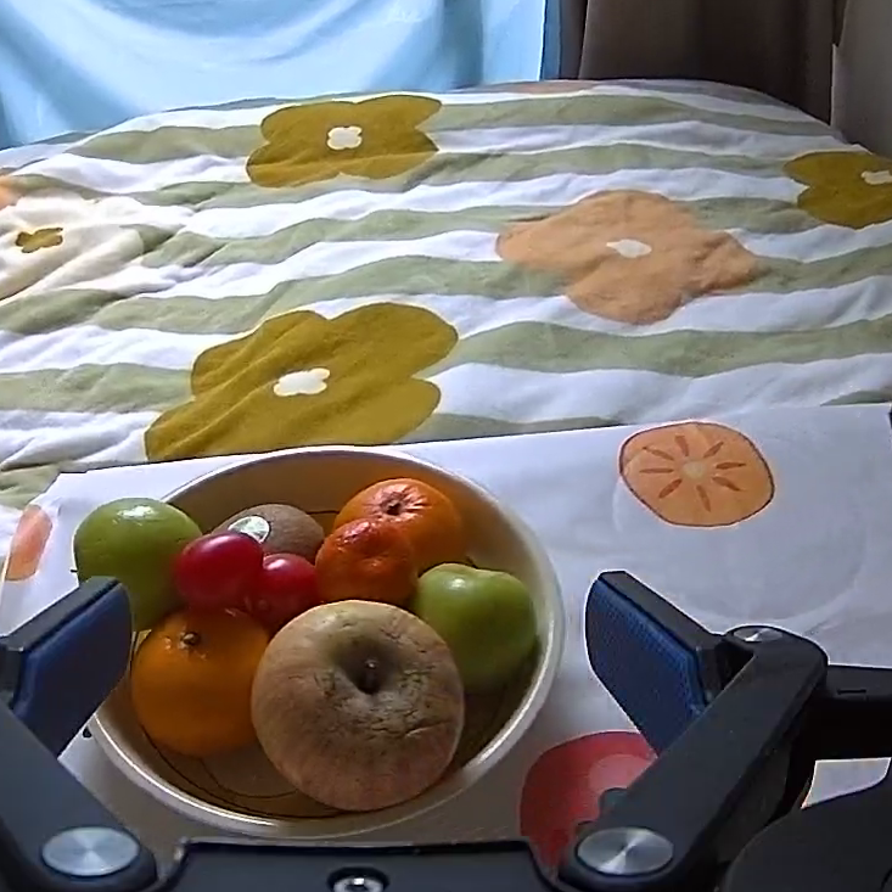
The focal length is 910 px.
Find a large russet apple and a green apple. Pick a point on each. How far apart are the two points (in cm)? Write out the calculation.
Large russet apple: at (358, 703), depth ≈ 27.4 cm
Green apple: at (477, 618), depth ≈ 32.6 cm
Offset in the image plane ≈ 4.6 cm
Depth offset = 32.6 − 27.4 = 5.2 cm
Distance = √(offset in the image plane² + depth offset²) = √(4.6² + 5.2²) = 6.9 cm
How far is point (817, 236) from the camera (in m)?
0.98
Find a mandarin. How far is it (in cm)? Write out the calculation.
Location: (366, 562)
Edge pixels: (314, 557), (417, 562)
Apparent span = √((417 − 314)² + (562 − 557)²) = 103 px
True span ≈ 3.9 cm
Distance = focal length × true span ÷ apparent span = 910 × 3.9 ÷ 103 = 34.5 cm
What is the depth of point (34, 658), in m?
0.11
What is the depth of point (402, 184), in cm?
114.7
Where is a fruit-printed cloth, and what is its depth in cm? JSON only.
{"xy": [860, 564], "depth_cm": 38.6}
